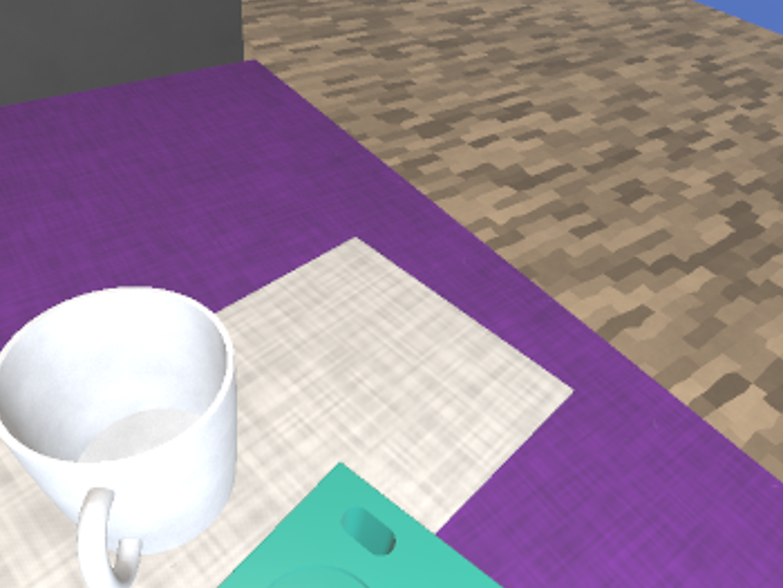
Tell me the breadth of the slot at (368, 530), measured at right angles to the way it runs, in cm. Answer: 1.4
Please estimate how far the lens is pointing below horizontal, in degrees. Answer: 43
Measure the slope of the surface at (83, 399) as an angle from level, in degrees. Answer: 86
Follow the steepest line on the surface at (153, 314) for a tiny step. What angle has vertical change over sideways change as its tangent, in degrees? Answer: 89
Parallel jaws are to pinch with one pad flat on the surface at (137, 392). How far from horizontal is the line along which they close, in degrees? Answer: 5
